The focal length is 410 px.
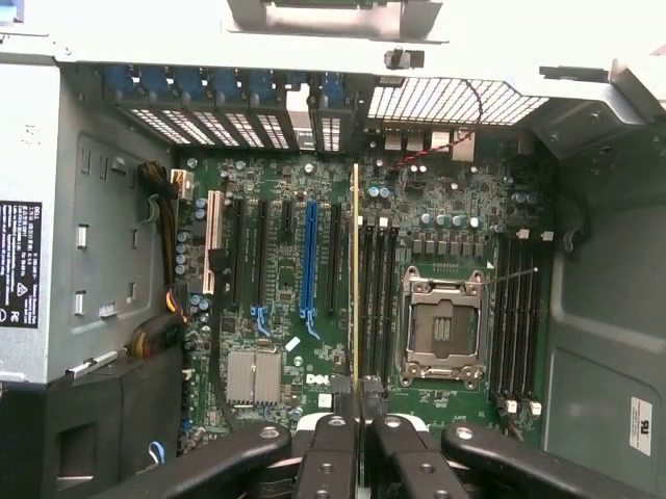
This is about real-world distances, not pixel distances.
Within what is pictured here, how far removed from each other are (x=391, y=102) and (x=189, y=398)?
289 mm

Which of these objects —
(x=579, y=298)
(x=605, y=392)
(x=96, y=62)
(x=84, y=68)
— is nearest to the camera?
(x=96, y=62)

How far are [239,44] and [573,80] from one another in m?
0.18

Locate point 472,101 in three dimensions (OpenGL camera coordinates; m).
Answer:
(0.092, 0.100, -0.266)

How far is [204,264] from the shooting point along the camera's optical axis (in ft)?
1.10

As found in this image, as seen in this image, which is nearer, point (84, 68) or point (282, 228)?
point (84, 68)

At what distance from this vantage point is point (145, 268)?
313 mm

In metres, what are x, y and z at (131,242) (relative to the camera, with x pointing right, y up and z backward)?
(-0.143, 0.009, -0.291)

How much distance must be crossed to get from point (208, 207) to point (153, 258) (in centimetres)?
5.9

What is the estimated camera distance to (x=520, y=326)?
0.35 m

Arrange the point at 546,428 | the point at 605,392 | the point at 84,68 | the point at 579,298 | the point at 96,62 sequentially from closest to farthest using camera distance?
the point at 96,62, the point at 84,68, the point at 605,392, the point at 579,298, the point at 546,428

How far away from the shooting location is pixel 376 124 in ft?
1.04

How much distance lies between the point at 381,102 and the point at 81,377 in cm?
25.0

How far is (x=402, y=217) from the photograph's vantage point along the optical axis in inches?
13.73

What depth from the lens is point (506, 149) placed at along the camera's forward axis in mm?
344

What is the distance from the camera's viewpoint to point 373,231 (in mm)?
337

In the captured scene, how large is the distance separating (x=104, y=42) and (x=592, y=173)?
12.72 inches

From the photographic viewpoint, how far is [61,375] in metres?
0.22

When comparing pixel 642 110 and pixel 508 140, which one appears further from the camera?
pixel 508 140

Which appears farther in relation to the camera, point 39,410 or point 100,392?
point 100,392

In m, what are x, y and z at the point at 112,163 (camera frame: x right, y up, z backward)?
(-0.139, 0.058, -0.259)

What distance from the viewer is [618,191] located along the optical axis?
275mm

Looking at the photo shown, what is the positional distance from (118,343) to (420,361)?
23.2cm
